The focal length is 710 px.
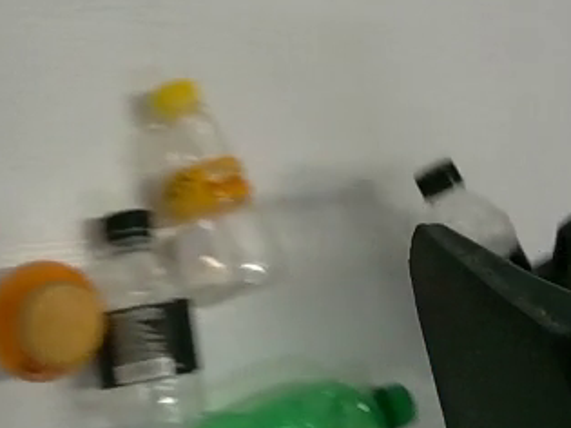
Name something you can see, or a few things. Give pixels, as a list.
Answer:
- clear plastic bottle [468,211]

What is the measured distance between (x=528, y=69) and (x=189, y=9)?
326mm

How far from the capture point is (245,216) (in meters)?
0.46

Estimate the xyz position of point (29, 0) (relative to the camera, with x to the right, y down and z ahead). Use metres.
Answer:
(-0.166, -0.138, 0.439)

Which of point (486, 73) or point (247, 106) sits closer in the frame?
point (247, 106)

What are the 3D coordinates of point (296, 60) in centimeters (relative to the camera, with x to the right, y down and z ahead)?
(0.8, -11.6, 53.3)

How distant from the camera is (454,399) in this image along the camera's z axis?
128 mm

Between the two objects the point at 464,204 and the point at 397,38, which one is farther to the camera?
the point at 397,38

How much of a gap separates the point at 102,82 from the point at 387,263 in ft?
0.82

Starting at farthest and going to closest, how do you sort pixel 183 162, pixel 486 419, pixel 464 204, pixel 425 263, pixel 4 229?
pixel 464 204, pixel 183 162, pixel 4 229, pixel 425 263, pixel 486 419

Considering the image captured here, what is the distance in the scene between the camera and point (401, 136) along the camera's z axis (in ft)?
1.87

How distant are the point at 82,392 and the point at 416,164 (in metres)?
0.31

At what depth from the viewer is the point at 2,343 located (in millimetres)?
340

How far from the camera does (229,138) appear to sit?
498 mm

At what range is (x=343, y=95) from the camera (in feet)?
1.80

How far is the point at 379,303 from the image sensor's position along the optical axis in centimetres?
54.1

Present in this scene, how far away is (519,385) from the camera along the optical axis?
0.10 meters

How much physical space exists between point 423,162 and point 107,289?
28.3 cm
